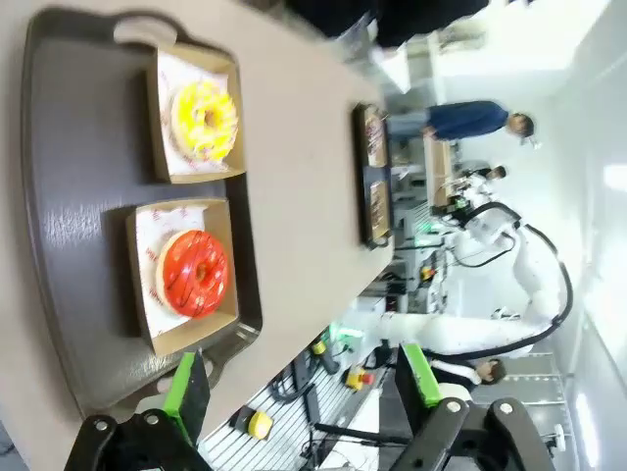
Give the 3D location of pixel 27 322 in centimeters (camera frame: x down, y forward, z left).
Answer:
(6.8, 21.9, 23.5)

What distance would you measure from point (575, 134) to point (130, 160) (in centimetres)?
465.3

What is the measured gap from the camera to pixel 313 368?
98.8cm

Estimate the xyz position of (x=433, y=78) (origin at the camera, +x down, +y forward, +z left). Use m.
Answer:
(-1.988, 3.904, -1.496)

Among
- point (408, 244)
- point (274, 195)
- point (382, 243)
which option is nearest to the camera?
point (274, 195)

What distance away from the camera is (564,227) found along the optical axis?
145.53 inches

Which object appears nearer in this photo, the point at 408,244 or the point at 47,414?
the point at 47,414

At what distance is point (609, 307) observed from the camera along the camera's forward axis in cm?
257.6

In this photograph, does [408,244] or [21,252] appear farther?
[408,244]

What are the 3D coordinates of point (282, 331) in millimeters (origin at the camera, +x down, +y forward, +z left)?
(151, 575, 50)

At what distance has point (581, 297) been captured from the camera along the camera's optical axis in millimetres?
3309

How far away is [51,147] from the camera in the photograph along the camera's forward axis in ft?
0.779

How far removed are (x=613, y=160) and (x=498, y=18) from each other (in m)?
2.306

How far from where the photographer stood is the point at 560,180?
3663 mm

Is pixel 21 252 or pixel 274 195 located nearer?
pixel 21 252

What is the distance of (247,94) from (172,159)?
0.186 metres

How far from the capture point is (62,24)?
8.43 inches

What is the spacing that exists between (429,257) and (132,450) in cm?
294.8

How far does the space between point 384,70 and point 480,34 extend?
144.41 inches

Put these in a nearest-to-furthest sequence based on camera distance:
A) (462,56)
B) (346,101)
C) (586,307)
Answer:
1. (346,101)
2. (586,307)
3. (462,56)

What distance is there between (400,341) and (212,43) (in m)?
0.985

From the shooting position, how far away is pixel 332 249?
755mm

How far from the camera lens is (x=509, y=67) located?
359.7cm
